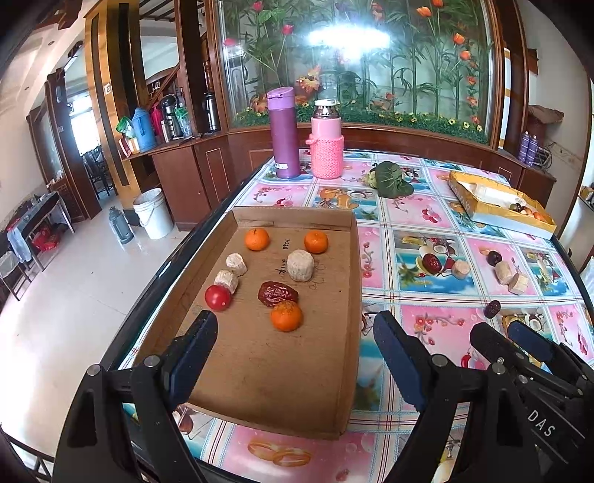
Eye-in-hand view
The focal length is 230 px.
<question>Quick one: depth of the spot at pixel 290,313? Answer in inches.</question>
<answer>8.7</answer>
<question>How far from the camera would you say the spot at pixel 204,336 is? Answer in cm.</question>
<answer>9.2</answer>
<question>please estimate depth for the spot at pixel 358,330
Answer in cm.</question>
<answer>19.2</answer>
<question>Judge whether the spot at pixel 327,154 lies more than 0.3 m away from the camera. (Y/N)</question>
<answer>Y</answer>
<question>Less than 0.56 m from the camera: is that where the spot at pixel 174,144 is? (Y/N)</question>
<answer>N</answer>
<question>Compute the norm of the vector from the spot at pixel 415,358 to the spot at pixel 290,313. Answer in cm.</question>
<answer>15.9</answer>
